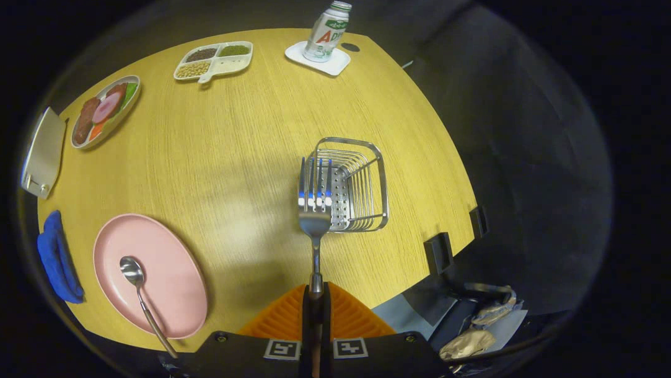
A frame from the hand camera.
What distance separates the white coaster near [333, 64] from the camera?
37.8 centimetres
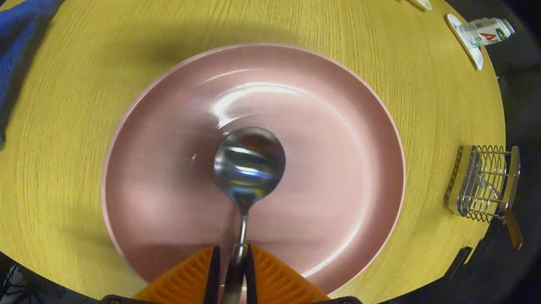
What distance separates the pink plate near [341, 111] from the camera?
14.8 centimetres
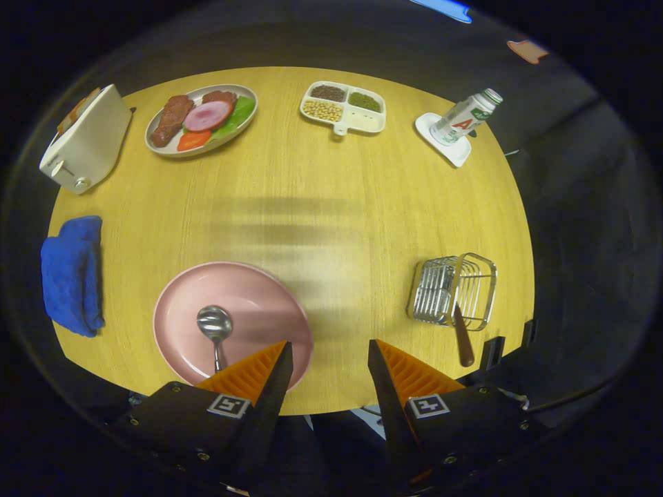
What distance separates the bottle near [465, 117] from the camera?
29.0 centimetres
